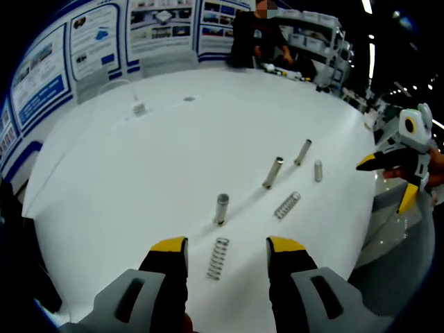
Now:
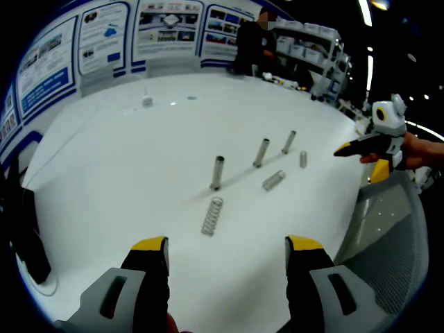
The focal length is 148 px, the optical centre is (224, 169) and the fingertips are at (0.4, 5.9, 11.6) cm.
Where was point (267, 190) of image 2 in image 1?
[280, 219]
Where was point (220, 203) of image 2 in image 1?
[226, 242]
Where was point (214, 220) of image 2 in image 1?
[220, 262]
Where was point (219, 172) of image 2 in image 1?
[223, 213]
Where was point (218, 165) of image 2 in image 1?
[220, 207]
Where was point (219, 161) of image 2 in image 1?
[222, 203]
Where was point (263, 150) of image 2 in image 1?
[275, 171]
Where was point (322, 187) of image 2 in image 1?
[338, 204]
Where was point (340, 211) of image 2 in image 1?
[357, 231]
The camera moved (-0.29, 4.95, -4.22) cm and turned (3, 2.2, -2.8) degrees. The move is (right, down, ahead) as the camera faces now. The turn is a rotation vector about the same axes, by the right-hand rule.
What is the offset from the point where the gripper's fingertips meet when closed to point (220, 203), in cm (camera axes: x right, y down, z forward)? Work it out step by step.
Match in image 1: (226, 242)
Lens distortion: too large to triangulate
Depth by eye ≈ 20.4 cm
Right of the camera = (x − centre x) × depth ÷ focal length = (220 − 224) × 20.4 ÷ 148 = -0.6 cm
Down from the camera = (y − centre y) × depth ÷ focal length = (203 − 169) × 20.4 ÷ 148 = 4.7 cm
From the fingertips = (right, down, depth) − fingertips = (-0.6, 4.7, 20.4) − (0.4, 5.9, 11.6) = (-1.0, -1.2, 8.8) cm
Between the fingers? no
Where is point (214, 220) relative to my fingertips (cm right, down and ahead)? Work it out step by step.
Match in image 1: (220, 262)
Lens distortion: too large to triangulate
Depth by eye ≈ 18.5 cm
Right of the camera ≈ -1.3 cm
Down from the camera ≈ 6.7 cm
From the fingertips = (right, down, depth) − fingertips = (-1.3, 6.7, 18.5) − (0.4, 5.9, 11.6) = (-1.7, 0.8, 6.9) cm
Between the fingers? no
